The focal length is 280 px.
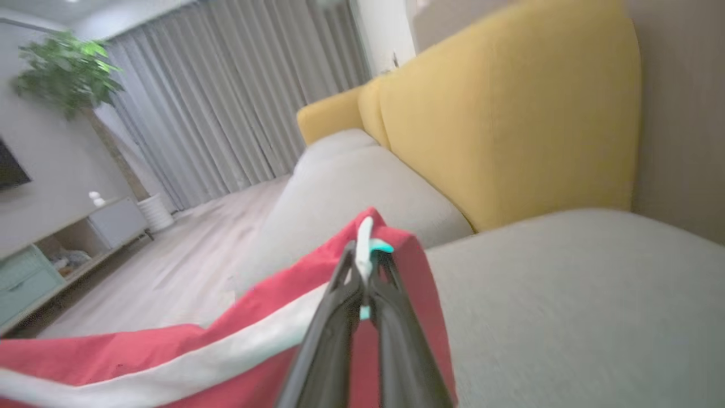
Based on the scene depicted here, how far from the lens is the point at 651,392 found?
0.197 metres

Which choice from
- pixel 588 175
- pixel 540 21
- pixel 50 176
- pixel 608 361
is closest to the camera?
pixel 608 361

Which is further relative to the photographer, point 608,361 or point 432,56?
point 432,56

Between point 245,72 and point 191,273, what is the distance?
8.559 feet

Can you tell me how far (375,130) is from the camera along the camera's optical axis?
69.27 inches

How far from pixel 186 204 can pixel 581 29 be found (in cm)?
423.6

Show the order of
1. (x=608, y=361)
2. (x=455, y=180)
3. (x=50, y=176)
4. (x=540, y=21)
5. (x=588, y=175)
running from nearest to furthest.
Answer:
(x=608, y=361), (x=540, y=21), (x=588, y=175), (x=455, y=180), (x=50, y=176)

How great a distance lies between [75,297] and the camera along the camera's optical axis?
2.006 meters

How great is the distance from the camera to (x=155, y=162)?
3.458 meters

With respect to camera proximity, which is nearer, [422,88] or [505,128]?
[505,128]

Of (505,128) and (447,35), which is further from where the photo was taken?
(447,35)

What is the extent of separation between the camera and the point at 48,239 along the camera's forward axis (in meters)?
2.076

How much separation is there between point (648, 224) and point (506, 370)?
32.6cm

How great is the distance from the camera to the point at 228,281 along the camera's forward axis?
1443mm

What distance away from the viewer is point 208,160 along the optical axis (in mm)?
3524

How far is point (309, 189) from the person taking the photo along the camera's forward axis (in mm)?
1052

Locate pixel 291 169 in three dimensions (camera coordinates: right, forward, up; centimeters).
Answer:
(-94.7, 368.9, 76.9)

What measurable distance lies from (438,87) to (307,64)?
10.490 ft

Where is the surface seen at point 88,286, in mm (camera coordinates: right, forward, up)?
(-2181, 2135, -468)

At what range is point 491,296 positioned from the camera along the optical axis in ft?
1.062

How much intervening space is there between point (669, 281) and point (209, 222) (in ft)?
9.704

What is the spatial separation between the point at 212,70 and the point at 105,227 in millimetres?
2068

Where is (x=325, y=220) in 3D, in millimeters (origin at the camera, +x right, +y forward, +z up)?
(-98, 734, 19)
